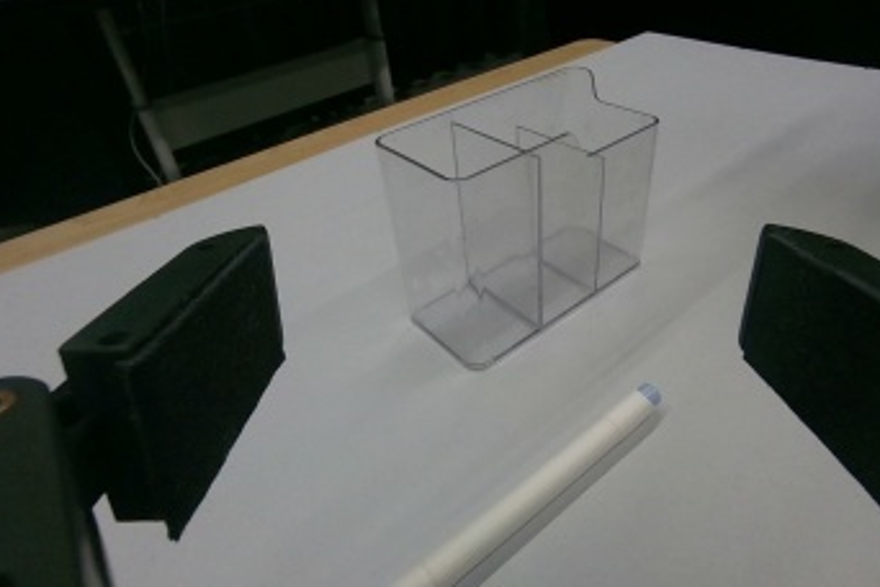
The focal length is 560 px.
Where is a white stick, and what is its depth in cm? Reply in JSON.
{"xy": [456, 557], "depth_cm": 19.6}
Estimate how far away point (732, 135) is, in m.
0.456
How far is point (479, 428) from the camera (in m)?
0.246
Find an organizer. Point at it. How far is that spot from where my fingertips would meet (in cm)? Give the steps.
Where the fingertips would meet: at (523, 288), depth ~ 11.2 cm
Organizer: at (515, 173), depth ~ 22.7 cm
Ahead = object depth - fingertip depth = 22.7 - 11.2 = 11.5 cm
Right of the fingertips ~ 0.7 cm
Down from the fingertips ~ -4.4 cm
Distance = sqrt(ahead**2 + right**2 + down**2) = sqrt(11.5**2 + 0.7**2 + (-4.4)**2) = 12.3 cm
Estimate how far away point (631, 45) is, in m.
0.682
